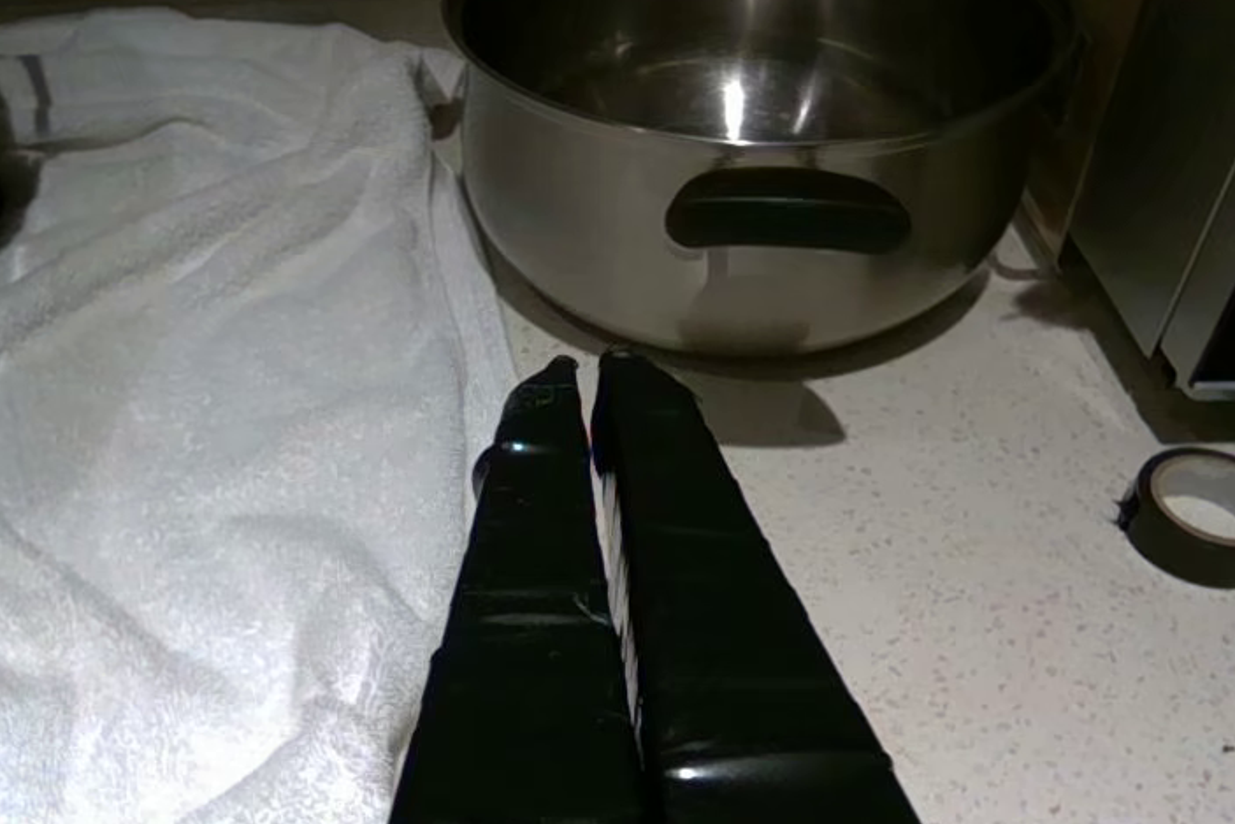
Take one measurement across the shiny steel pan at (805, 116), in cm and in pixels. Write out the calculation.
Actual size: about 21.3 cm
Endpoints: (462, 116), (1037, 116)
Size in the image = 1037 - 462 = 575 px
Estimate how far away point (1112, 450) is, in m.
0.43
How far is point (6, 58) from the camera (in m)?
0.63
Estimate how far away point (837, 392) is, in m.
0.46
